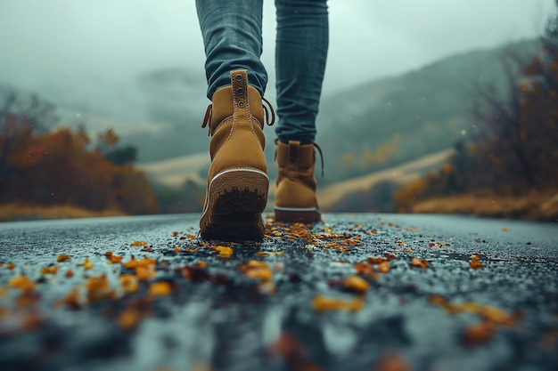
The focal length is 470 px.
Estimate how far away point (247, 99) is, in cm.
69.5
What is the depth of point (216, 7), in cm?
73.7
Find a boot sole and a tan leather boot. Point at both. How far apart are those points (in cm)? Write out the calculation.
Boot sole: pixel (235, 205), depth ~ 64.8 cm
Tan leather boot: pixel (235, 164), depth ~ 65.2 cm
Offset across the image ~ 5.8 cm
Depth offset = 65.2 - 64.8 = 0.4 cm
Total distance = sqrt(offset across the image**2 + depth offset**2) = sqrt(5.8**2 + 0.4**2) = 5.8 cm
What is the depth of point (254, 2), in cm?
75.8
